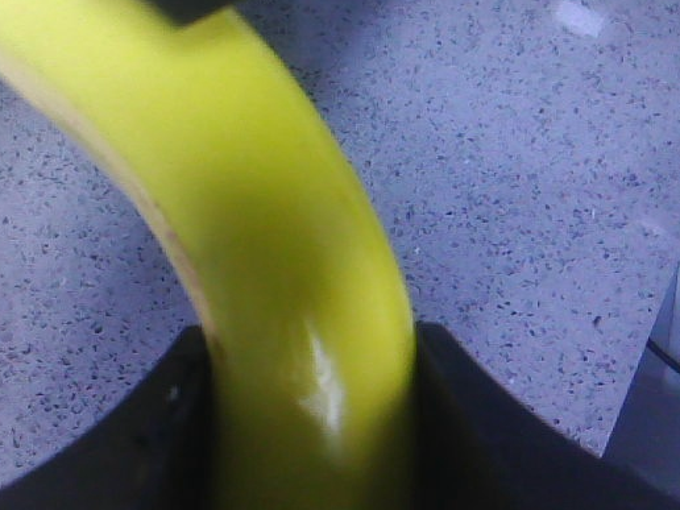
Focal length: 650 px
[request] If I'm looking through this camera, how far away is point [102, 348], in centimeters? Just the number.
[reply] 23.4
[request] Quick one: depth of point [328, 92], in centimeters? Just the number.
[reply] 26.5
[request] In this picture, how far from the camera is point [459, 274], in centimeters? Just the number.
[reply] 25.7
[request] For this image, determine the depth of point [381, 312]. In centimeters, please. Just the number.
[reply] 9.9
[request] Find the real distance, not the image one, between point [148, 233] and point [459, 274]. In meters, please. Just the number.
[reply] 0.121
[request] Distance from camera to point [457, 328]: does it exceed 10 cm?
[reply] Yes.
